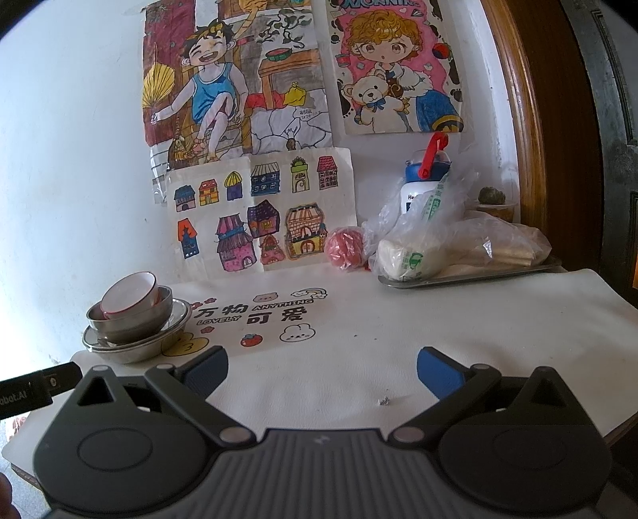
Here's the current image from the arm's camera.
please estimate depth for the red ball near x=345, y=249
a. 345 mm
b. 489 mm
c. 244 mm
b
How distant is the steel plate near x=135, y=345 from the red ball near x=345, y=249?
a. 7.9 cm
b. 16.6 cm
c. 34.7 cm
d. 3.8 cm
c
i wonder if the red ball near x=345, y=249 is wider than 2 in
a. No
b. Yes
b
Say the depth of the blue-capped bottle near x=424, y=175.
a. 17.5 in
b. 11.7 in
a
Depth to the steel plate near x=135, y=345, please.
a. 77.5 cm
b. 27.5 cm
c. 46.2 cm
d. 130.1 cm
b
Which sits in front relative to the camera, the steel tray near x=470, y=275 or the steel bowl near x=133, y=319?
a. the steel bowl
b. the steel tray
a
